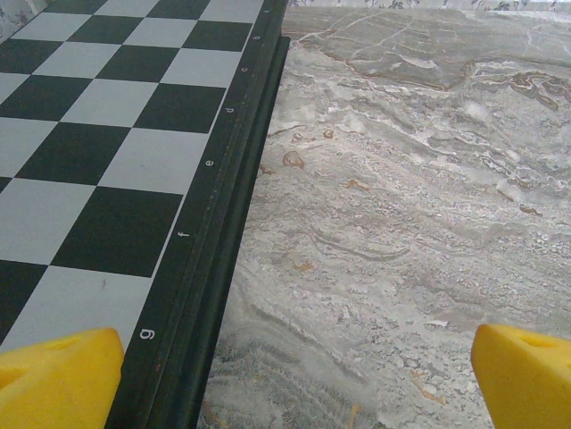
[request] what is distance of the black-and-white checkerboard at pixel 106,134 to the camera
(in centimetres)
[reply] I'd estimate 17.5 centimetres.
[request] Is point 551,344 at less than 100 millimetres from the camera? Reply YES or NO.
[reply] YES
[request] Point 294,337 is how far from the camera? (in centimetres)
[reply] Around 15.4 centimetres.
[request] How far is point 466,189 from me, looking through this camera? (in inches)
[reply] Roughly 8.1 inches from the viewpoint.
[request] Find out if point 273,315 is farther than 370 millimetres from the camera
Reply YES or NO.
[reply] NO
